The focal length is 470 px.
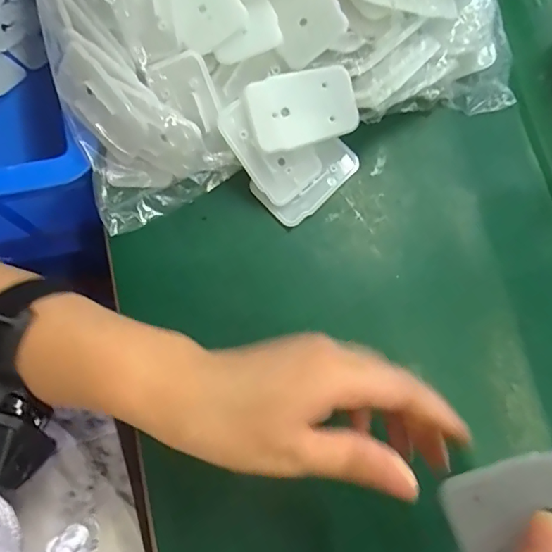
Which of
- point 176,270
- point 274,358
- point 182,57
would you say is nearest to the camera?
point 274,358

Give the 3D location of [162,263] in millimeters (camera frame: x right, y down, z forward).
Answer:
(-74, -8, 310)

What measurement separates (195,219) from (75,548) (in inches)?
7.51

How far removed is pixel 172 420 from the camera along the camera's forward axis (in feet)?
0.67

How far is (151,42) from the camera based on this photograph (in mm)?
284

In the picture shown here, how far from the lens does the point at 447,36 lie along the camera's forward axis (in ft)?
0.97

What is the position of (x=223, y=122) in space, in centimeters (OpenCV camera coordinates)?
(-3.2, -9.4, 28.8)

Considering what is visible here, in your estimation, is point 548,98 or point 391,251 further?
point 548,98

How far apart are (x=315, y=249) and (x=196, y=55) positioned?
0.458ft

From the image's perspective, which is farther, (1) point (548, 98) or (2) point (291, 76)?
(1) point (548, 98)

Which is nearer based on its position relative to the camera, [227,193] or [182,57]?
[182,57]

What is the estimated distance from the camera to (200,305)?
0.31m

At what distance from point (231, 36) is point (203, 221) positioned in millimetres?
114

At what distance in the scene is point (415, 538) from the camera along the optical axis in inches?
11.52

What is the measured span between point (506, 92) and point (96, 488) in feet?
1.24

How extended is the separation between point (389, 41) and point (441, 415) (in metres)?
0.23

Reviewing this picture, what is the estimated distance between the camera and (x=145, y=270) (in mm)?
308

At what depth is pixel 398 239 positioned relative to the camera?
1.020ft

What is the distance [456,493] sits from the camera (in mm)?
208

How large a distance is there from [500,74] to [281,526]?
32.9 centimetres

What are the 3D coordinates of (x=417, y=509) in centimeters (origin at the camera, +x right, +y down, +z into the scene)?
(8.8, 14.6, 29.3)

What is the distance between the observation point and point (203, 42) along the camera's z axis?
28.3 cm

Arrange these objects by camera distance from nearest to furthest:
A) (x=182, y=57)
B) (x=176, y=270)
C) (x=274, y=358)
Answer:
(x=274, y=358), (x=182, y=57), (x=176, y=270)
